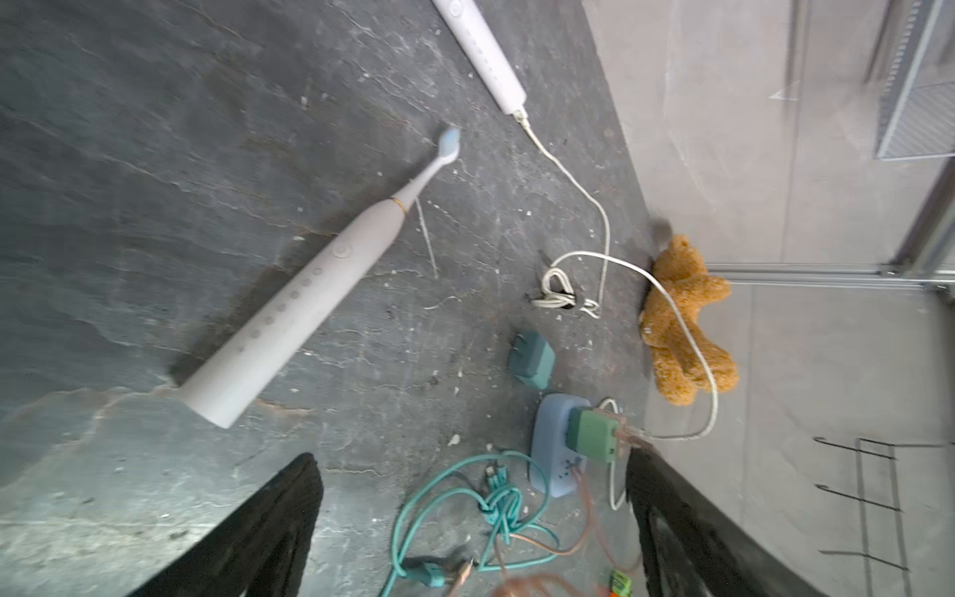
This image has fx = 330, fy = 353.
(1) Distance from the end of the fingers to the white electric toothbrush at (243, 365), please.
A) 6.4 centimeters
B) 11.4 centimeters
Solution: B) 11.4 centimeters
